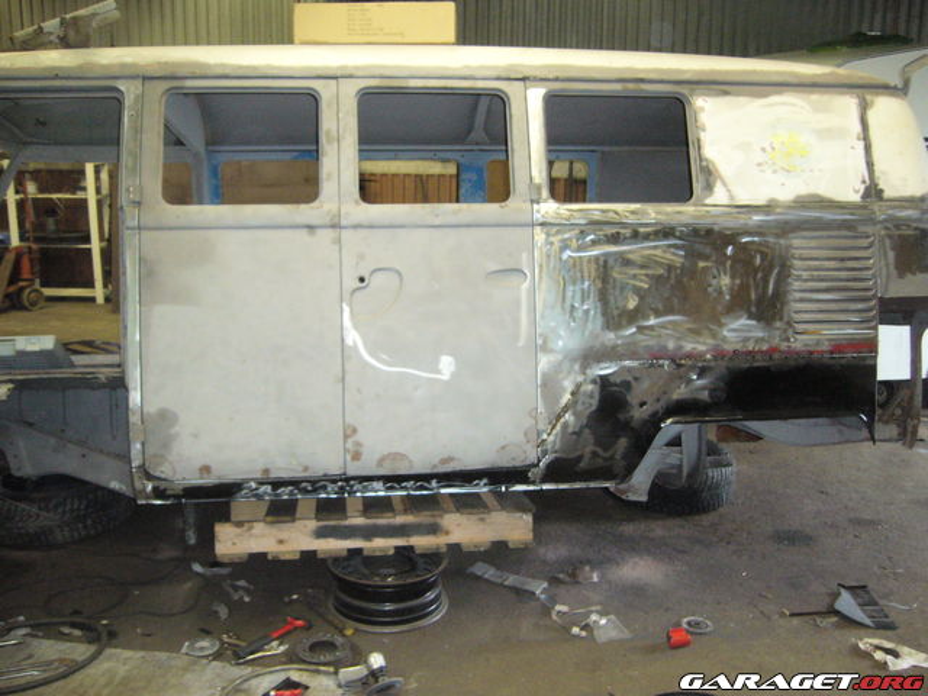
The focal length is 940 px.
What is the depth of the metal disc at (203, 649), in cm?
284.1
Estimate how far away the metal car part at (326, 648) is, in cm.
279.7
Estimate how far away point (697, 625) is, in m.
2.95
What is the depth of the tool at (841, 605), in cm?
308.1
